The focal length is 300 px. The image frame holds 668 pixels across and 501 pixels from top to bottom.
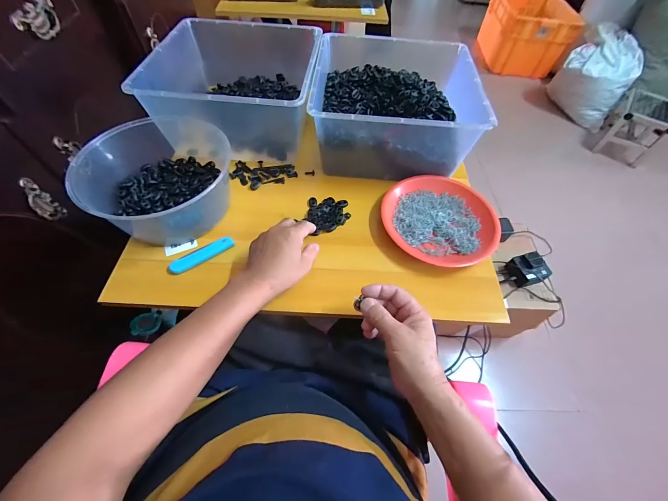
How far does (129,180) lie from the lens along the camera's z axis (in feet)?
1.676

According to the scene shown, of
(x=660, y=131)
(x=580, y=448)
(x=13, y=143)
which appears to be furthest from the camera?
(x=660, y=131)

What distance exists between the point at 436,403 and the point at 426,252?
0.791 feet

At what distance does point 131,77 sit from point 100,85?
168mm

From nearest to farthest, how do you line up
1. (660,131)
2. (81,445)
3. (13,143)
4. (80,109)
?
1. (81,445)
2. (13,143)
3. (80,109)
4. (660,131)

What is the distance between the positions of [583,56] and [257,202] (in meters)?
1.890

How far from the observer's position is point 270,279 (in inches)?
15.02

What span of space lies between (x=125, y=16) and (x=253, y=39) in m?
0.254

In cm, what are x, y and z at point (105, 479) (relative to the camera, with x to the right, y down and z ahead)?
(-17.9, 17.9, 23.3)

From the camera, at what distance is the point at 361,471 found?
0.268m

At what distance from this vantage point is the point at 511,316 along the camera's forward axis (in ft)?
2.670

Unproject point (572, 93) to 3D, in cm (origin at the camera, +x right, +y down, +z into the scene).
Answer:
(121.0, -79.9, 150.3)

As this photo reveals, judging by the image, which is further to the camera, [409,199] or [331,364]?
[409,199]

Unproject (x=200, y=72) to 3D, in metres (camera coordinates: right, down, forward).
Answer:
(-0.309, -0.411, 0.684)

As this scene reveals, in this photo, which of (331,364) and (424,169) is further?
(424,169)

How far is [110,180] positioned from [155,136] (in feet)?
0.415

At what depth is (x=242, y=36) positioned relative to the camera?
694mm

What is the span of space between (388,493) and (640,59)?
2123 mm

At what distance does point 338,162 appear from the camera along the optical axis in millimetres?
562

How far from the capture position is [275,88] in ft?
2.240

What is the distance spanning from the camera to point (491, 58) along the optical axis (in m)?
1.849

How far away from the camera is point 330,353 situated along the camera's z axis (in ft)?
1.493

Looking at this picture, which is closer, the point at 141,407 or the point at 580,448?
the point at 141,407
